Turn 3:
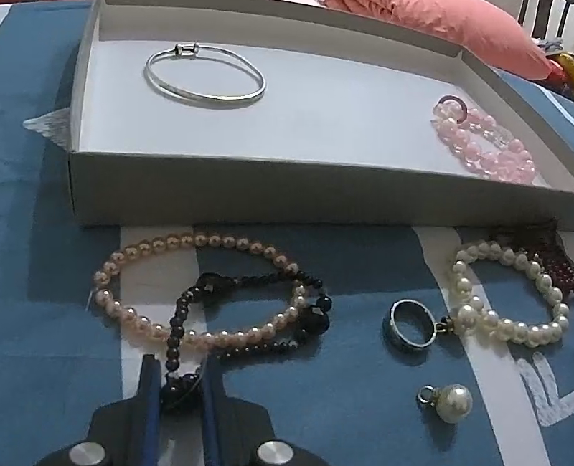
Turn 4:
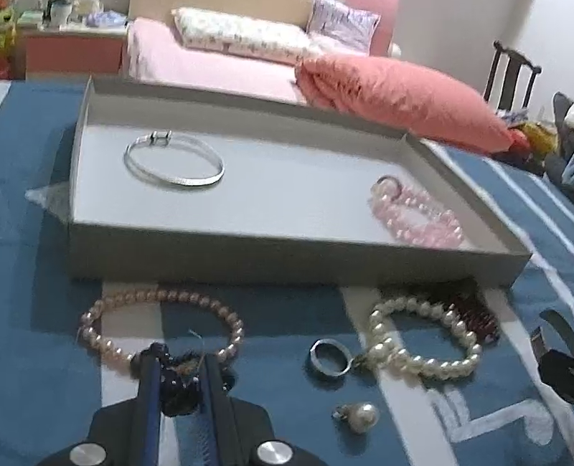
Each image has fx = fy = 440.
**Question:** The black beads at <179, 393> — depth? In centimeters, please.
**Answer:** The black beads at <179, 393> sit 12 cm from the camera.

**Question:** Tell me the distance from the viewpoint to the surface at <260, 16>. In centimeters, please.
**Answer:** Measured from the camera, the surface at <260, 16> is 208 cm away.

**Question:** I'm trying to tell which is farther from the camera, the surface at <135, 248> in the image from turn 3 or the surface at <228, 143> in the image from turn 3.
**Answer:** From the camera's viewpoint, the farther of the surface at <135, 248> in the image from turn 3 and the surface at <228, 143> in the image from turn 3 is the surface at <228, 143> in the image from turn 3.

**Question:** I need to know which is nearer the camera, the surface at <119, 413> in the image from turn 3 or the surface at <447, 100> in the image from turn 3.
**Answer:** Between the surface at <119, 413> in the image from turn 3 and the surface at <447, 100> in the image from turn 3, the one that comes first in depth is the surface at <119, 413> in the image from turn 3.

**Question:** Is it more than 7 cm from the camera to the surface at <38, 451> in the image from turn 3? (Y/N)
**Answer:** Y.

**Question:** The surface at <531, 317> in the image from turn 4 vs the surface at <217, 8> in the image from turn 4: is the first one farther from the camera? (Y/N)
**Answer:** N.

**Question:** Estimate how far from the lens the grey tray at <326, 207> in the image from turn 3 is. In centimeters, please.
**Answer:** The z-distance from the camera to the grey tray at <326, 207> in the image from turn 3 is 17 cm.

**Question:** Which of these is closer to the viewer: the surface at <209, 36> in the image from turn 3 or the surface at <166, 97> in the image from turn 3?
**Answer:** Between the surface at <209, 36> in the image from turn 3 and the surface at <166, 97> in the image from turn 3, the one more in the foreground is the surface at <166, 97> in the image from turn 3.

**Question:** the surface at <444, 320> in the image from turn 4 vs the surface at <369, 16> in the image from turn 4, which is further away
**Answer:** Given the surface at <444, 320> in the image from turn 4 and the surface at <369, 16> in the image from turn 4, the farther one from the lens is the surface at <369, 16> in the image from turn 4.

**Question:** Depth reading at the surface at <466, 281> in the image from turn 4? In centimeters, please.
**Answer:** The scene depth at the surface at <466, 281> in the image from turn 4 is 29 cm.

